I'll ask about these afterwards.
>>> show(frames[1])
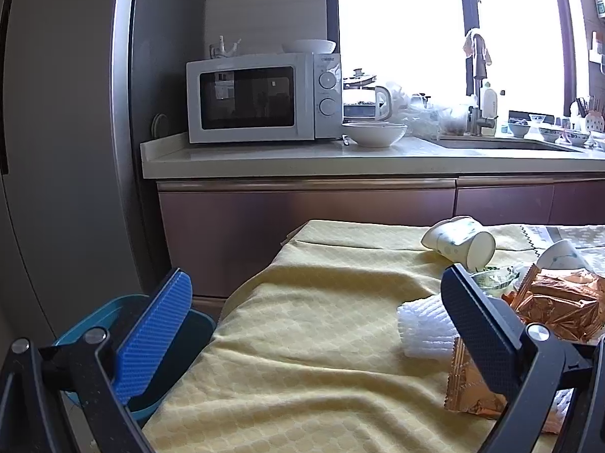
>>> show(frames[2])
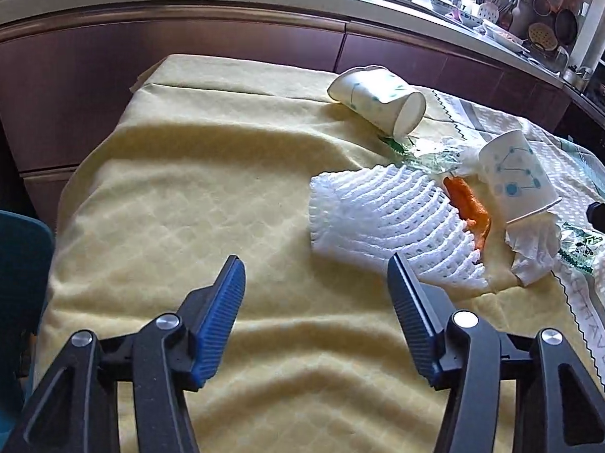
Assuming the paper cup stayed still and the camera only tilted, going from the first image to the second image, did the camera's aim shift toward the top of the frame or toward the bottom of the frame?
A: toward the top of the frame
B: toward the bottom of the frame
B: toward the bottom of the frame
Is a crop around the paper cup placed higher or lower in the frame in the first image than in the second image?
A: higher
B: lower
B: lower
